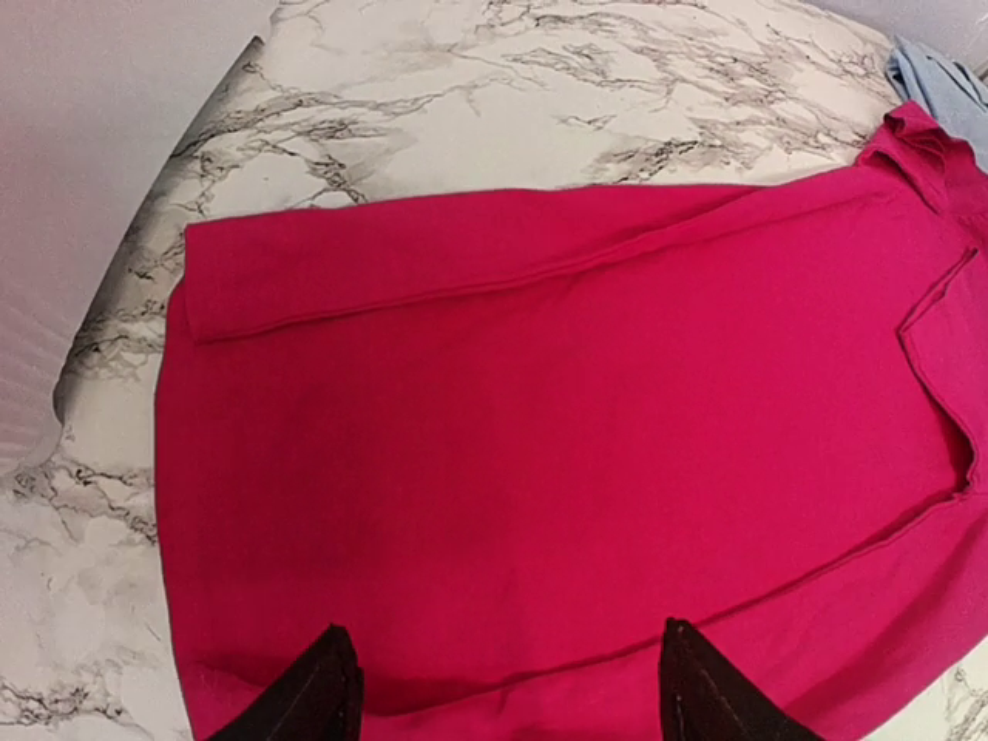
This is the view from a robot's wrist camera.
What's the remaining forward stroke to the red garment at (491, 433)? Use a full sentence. Ignoring sideways offset, the red garment at (491, 433) is ahead of the fingertips along the tool axis by 11.1 centimeters.
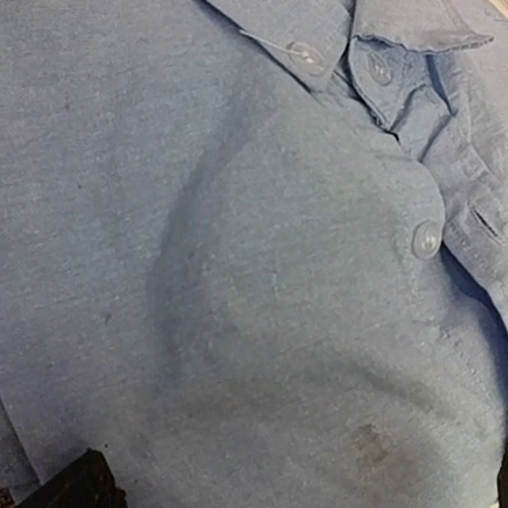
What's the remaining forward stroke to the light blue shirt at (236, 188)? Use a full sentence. Ignoring sideways offset, the light blue shirt at (236, 188) is ahead of the fingertips along the tool axis by 4.7 centimeters.
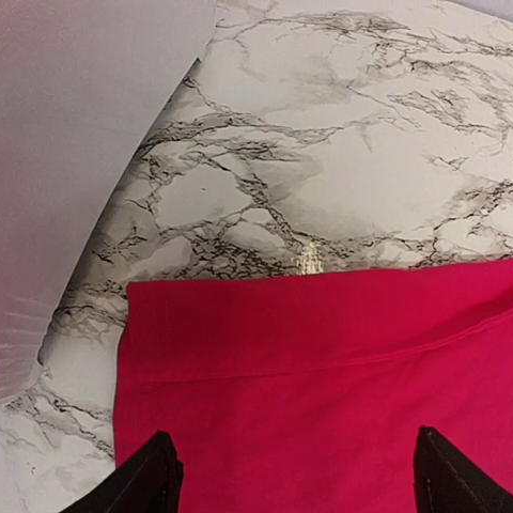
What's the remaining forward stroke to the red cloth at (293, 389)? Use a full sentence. Ignoring sideways offset, the red cloth at (293, 389) is ahead of the fingertips along the tool axis by 7.9 centimeters.
